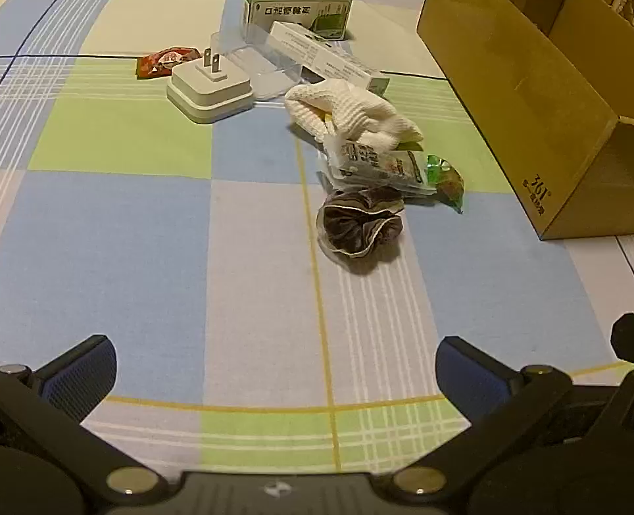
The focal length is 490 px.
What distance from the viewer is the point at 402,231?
1.186ft

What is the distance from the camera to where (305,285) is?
32.1 centimetres

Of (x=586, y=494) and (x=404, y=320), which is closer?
(x=586, y=494)

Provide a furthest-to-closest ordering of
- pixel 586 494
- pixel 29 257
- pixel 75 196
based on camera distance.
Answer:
pixel 75 196, pixel 29 257, pixel 586 494

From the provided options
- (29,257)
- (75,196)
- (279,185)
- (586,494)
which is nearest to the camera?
(586,494)

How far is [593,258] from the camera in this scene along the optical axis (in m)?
0.391

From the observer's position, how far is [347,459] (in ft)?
0.844

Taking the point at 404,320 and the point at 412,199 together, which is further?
the point at 412,199

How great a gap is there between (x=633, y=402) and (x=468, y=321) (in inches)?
10.11

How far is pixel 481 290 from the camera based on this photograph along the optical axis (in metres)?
0.346

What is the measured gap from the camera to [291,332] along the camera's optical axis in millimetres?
298

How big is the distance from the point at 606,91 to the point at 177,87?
0.509 m

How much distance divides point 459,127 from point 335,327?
27.1 cm

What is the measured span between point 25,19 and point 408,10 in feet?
1.661

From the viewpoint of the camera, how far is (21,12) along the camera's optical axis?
0.467 meters

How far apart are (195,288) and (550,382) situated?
0.248 meters

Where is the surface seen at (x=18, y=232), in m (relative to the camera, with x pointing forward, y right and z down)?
(0.299, -0.208, -0.015)

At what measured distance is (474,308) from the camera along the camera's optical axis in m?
0.335

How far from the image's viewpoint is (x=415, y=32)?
1.890 feet

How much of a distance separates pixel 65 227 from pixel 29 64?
9.31 inches

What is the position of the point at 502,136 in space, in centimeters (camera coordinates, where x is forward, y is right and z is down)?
(42.8, 17.6, -11.0)

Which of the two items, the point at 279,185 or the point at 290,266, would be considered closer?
the point at 290,266

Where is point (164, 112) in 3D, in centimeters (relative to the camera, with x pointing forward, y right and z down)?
(40.2, -13.2, -12.6)
